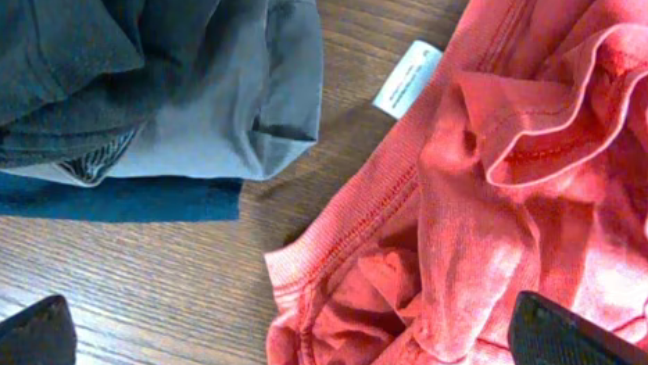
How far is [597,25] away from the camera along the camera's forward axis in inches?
6.10

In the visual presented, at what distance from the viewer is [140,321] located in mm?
201

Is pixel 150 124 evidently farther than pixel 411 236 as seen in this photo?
No

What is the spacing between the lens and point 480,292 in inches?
5.75

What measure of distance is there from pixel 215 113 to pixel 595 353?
118mm

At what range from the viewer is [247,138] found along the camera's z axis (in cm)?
15.6

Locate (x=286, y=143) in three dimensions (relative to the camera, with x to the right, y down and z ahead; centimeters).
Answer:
(-1.4, -1.5, 16.8)

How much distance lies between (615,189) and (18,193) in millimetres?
223

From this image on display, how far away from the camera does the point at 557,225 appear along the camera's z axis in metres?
0.157

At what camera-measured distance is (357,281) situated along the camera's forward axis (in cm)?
18.4

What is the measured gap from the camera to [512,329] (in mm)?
100

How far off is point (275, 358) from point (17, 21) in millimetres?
152

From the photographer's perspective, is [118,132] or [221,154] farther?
[221,154]

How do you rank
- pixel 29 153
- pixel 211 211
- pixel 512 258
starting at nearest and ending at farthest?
1. pixel 29 153
2. pixel 512 258
3. pixel 211 211

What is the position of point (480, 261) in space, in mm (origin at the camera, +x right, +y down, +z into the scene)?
(48, 24, 145)

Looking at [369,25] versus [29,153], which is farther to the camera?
[369,25]

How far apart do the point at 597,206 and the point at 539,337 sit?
0.086 m

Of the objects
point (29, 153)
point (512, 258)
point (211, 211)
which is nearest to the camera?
point (29, 153)

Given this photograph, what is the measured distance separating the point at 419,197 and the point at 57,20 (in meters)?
0.126

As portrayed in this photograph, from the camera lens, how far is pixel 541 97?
152mm

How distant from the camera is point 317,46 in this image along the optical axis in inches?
6.79

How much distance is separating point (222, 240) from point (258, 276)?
0.073 ft

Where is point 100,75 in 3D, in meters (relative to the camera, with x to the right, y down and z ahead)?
(-0.059, -0.028, 0.114)
